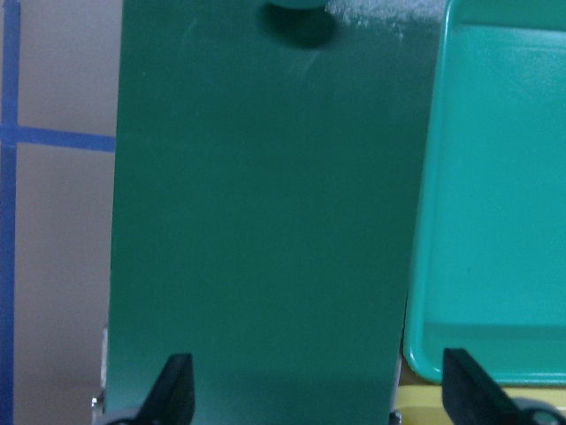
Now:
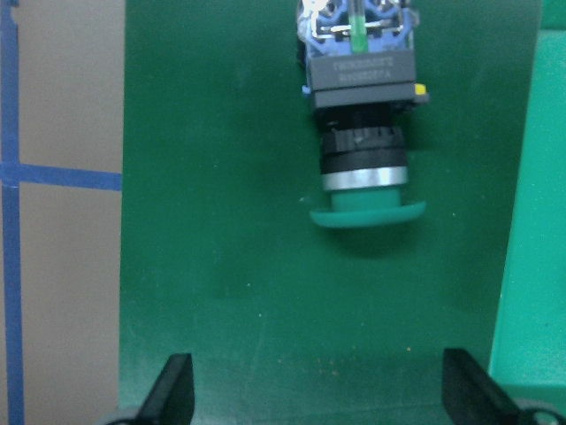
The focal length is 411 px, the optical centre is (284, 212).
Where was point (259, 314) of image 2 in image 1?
[228, 239]
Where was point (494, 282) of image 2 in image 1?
[414, 213]
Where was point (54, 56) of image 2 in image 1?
[52, 32]
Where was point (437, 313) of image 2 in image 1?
[370, 239]
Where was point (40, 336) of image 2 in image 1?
[31, 282]
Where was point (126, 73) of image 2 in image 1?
[124, 40]
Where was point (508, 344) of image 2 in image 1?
[438, 287]
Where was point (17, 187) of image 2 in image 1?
[15, 146]
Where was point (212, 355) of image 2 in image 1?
[190, 273]
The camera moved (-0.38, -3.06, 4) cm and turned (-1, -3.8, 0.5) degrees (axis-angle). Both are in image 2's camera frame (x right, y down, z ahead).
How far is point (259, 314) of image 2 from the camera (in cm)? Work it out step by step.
In image 1: (228, 239)
Lens distortion: small
Corrected for the turn = (228, 239) rotated by (1, 3.8, -0.5) degrees = (256, 232)
Parallax in y = 232 - 314 = -82 px
Pixels from centre = 232 - 212 = 20 px
Depth = (focal length * move down - pixels from centre * move ahead) / parallax = (411 * (-3.06) - 20 * 4) / (-82) = (-1257.66 - 80) / (-82) = -1337.66 / (-82) = 16.3 cm
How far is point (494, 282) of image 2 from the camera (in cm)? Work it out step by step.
In image 1: (414, 213)
Lens distortion: small
Corrected for the turn = (414, 213) rotated by (1, 3.8, -0.5) degrees = (445, 204)
Parallax in y = 204 - 282 = -78 px
Pixels from centre = 204 - 212 = -8 px
Depth = (focal length * move down - pixels from centre * move ahead) / parallax = (411 * (-3.06) - (-8) * 4) / (-78) = (-1257.66 - (-32)) / (-78) = -1225.66 / (-78) = 15.7 cm
